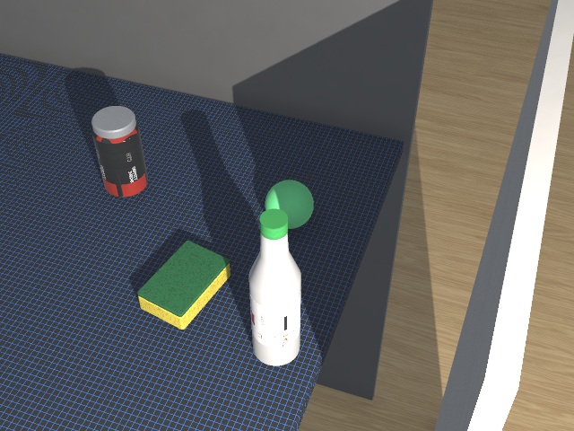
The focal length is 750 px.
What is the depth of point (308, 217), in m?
1.079
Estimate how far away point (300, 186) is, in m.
1.072
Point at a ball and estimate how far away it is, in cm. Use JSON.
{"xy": [291, 201], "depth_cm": 105.6}
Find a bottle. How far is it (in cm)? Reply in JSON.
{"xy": [274, 294], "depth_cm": 84.0}
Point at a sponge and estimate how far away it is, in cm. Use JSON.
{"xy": [184, 284], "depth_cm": 98.9}
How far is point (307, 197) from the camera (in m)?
1.068
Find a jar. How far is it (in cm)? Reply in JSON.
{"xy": [119, 151], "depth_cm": 108.4}
